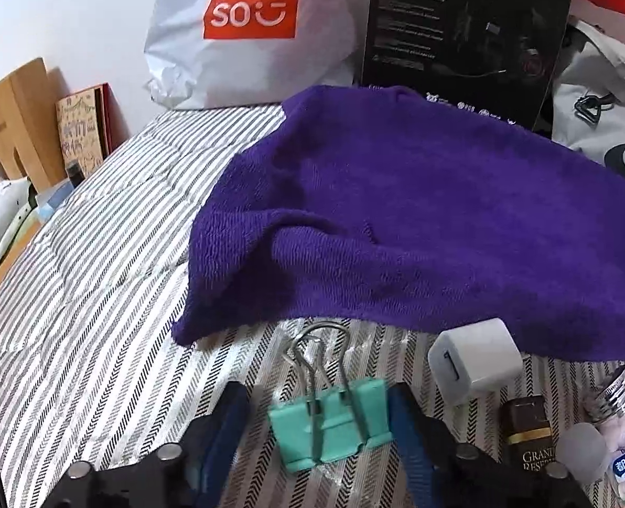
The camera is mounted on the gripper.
Question: Answer this for the image: the spot at <94, 241> closer to the camera than the spot at <528, 121>? Answer yes or no.
Answer: yes

Question: Depth of the spot at <317, 161> from the viewer? (in mm) Leave out the unit.
Answer: 211

Question: Work out how far the spot at <248, 254> is from the spot at <300, 73>. (in mm) Leave out the unit.
Answer: 254

Question: Need to know if the spot at <248, 254> is further from the camera than the spot at <300, 73>. Answer yes or no.
Answer: no

Question: Is the spot at <356, 211> more in the foreground than the spot at <360, 84>? Answer yes or no.
Answer: yes

Question: Kindly provide the distance between the spot at <528, 121> and the spot at <356, 211>. (in mm) Leave out the unit.
Answer: 284

Question: how far apart the spot at <94, 241> and the spot at <360, 84>
(in mm) Leave out the unit.
Answer: 308

